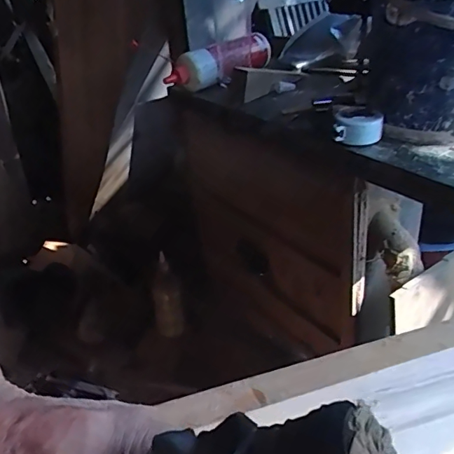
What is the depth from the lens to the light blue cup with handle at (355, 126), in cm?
58.9
